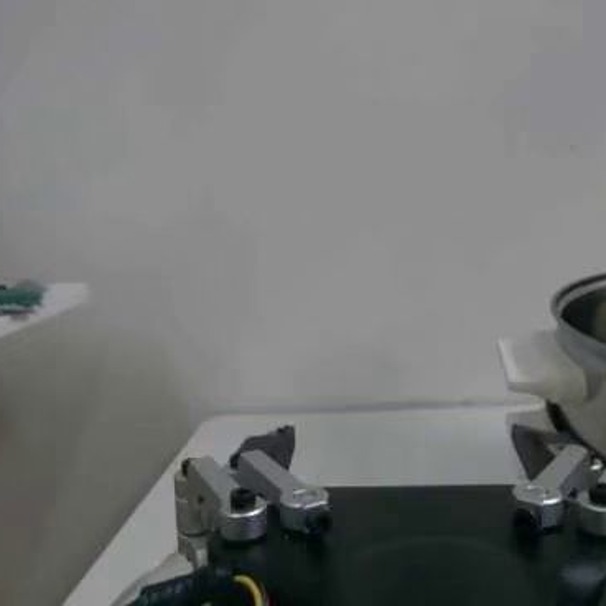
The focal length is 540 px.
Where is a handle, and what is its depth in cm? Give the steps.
Pixel: (542, 372)
Edges: (506, 378), (575, 363)
Size in pixels = √((575 − 506)² + (378 − 363)²) = 71 px
Real size ≈ 4.2 cm
Depth = focal length × real size / size in pixels = 540 × 4.2 / 71 = 31.9 cm
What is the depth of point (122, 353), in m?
0.74
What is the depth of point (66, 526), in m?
0.81
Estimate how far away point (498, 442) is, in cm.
62.9
